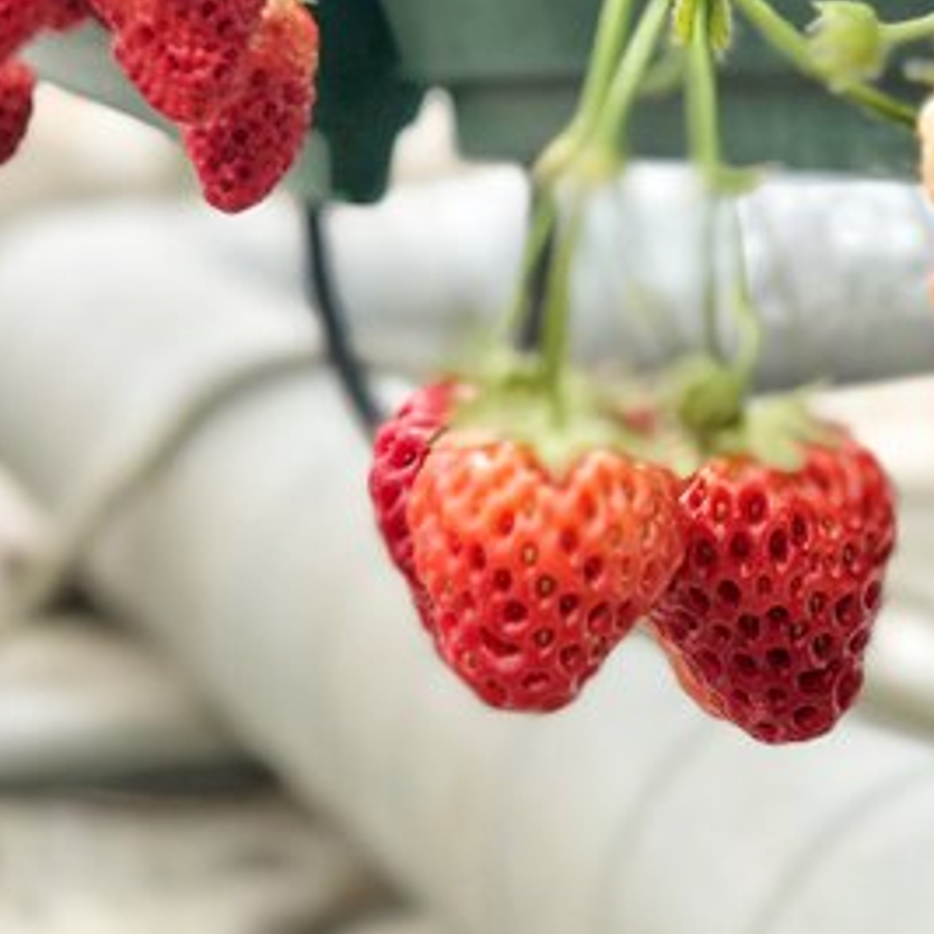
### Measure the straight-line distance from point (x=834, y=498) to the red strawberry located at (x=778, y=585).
1.7 cm

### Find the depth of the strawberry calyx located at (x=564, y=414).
60.1 cm

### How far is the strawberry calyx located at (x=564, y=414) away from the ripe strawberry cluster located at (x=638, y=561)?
2.2 cm

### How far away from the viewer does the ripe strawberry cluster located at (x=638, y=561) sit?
59.2 cm

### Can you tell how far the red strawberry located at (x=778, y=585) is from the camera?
60.8 cm

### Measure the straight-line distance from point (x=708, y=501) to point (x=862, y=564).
2.2 cm

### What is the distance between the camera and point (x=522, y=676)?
59.6 cm

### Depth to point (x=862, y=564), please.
62.4 cm

